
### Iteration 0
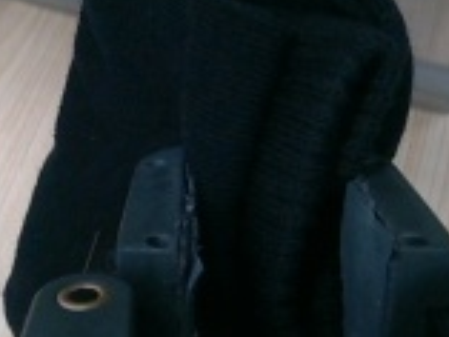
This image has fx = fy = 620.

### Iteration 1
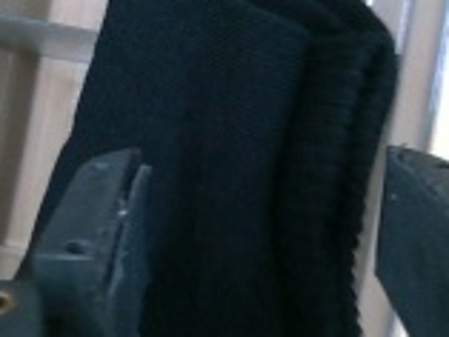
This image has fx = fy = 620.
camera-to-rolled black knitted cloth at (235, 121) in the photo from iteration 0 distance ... 9cm
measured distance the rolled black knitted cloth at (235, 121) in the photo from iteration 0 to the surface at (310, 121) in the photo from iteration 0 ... 1cm
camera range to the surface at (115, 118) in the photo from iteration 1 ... 12cm
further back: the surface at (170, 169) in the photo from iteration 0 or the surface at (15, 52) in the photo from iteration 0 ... the surface at (15, 52) in the photo from iteration 0
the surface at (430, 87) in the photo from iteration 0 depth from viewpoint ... 18cm
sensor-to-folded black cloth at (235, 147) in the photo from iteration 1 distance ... 11cm
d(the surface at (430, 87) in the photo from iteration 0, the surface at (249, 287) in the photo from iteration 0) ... 11cm
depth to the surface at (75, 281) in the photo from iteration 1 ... 7cm
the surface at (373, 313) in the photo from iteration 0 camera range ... 8cm
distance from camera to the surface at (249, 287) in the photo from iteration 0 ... 10cm
